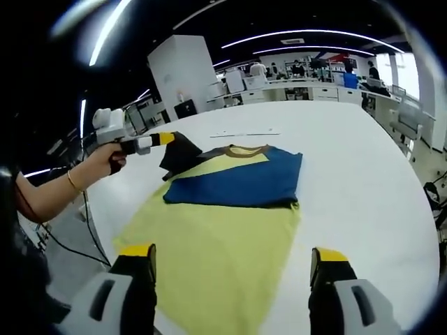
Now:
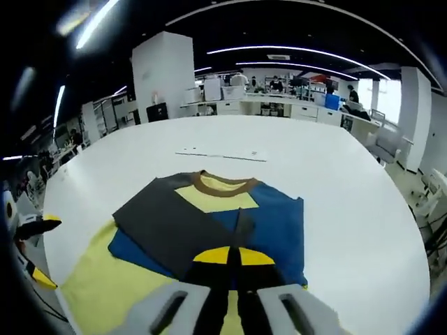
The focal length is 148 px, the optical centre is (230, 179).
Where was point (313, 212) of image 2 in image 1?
[310, 162]
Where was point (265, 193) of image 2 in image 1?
[275, 153]
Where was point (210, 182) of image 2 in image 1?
[237, 150]
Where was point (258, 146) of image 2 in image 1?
[274, 124]
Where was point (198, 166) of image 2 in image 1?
[228, 143]
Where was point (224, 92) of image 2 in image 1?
[246, 83]
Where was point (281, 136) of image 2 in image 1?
[294, 115]
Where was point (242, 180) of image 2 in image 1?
[259, 147]
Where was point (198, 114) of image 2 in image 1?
[225, 106]
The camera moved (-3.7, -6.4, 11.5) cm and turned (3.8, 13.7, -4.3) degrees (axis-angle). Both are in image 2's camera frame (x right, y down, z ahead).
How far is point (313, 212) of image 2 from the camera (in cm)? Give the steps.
Match in image 1: (310, 162)
Lens distortion: too large to triangulate
Depth by eye ≈ 22.3 cm
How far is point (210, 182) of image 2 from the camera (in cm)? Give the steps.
Match in image 1: (237, 150)
Lens distortion: small
Without the rotation = (237, 150) rotated by (-3.8, -13.7, 4.3) degrees = (203, 159)
Shift in y = 159 - 182 = -23 px
Pixels from centre = 159 - 179 = -20 px
Depth = (focal length · move down - pixels from centre · move ahead) / shift = (148 · (-6.4) - (-20) · 11.5) / (-23) = (-947.2 - (-230)) / (-23) = -717.2 / (-23) = 31.2 cm
